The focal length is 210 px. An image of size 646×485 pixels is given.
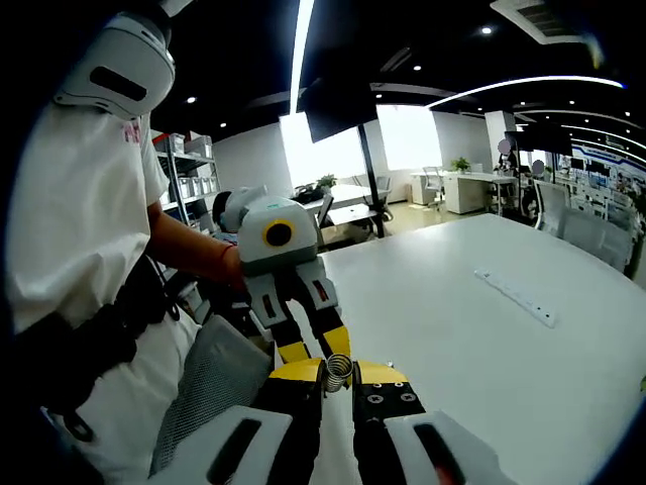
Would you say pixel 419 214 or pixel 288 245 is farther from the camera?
pixel 419 214

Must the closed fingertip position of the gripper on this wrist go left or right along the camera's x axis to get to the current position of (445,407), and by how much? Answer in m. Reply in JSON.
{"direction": "right", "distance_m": 0.167}

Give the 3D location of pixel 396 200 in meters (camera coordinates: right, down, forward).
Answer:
(1.477, -1.346, 4.669)

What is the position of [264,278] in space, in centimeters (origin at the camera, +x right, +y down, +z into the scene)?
(-6.5, 1.9, 19.9)

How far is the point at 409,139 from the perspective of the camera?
4.040 m

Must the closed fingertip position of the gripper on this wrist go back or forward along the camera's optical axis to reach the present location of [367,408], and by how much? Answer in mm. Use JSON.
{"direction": "back", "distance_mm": 58}

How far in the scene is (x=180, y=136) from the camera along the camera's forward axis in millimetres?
1703

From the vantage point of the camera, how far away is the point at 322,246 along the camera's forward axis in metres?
2.920

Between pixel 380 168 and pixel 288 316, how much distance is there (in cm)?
466.7

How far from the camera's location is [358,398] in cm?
7.5

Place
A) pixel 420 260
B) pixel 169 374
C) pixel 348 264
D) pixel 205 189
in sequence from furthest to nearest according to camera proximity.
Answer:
pixel 205 189
pixel 348 264
pixel 420 260
pixel 169 374

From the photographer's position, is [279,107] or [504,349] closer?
[504,349]

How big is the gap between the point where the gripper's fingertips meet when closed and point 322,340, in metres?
0.045

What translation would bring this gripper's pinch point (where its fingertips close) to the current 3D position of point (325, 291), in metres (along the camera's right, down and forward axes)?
(-0.010, -0.032, 0.070)

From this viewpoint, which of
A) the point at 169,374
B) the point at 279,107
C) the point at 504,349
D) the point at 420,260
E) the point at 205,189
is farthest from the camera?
the point at 279,107

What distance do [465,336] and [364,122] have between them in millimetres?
854

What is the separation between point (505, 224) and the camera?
31.44 inches

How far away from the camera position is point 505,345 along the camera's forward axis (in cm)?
28.8

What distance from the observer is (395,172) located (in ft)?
14.156

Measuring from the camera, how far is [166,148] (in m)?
1.495

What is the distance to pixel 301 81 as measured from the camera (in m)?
2.586

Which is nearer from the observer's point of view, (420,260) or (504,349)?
(504,349)

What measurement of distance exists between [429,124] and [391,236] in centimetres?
473.3

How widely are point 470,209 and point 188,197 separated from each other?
4.442 metres

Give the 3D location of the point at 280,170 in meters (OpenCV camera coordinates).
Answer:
(-1.036, -1.766, 3.928)

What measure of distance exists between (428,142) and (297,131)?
295.6 cm

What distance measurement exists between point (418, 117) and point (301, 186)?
316.1 cm
